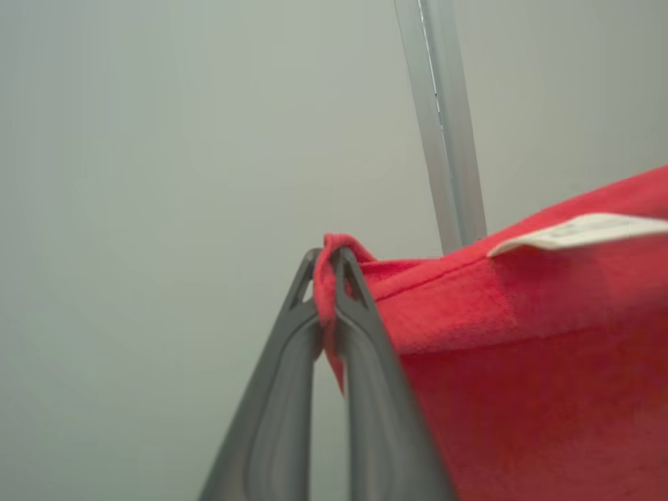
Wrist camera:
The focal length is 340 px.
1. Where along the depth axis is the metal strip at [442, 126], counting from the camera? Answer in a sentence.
The distance from the camera to the metal strip at [442, 126] is 18.8in.
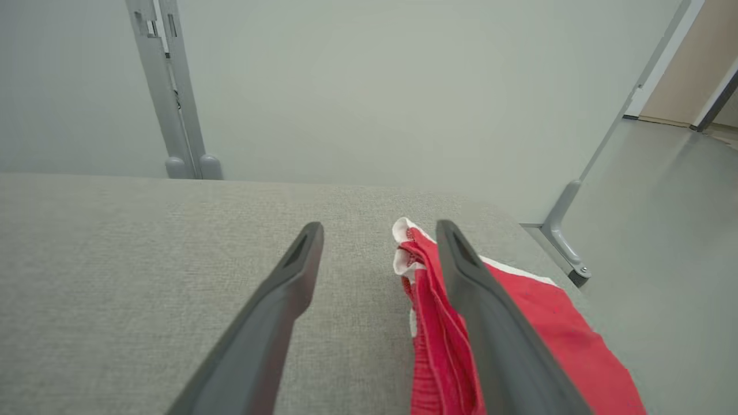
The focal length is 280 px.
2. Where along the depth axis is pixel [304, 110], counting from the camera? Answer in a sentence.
The distance from the camera to pixel [304, 110] is 23.0in.
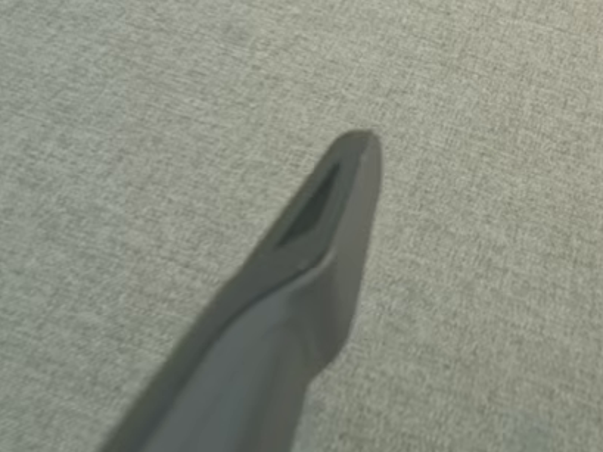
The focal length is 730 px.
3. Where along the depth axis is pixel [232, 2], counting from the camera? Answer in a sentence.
The distance from the camera to pixel [232, 2] is 8.6in.
